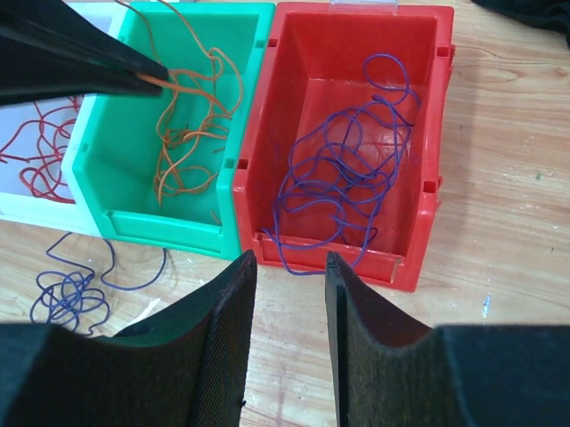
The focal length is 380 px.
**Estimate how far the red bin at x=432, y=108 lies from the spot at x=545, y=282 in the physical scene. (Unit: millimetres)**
about 146 millimetres

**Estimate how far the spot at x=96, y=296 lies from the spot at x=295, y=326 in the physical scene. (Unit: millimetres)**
about 175 millimetres

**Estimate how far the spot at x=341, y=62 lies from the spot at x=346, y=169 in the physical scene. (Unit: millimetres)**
about 85 millimetres

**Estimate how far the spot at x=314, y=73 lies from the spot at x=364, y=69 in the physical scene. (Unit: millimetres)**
about 44 millimetres

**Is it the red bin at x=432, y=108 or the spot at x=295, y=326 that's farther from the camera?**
the spot at x=295, y=326

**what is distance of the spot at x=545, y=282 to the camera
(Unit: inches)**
about 9.9 inches

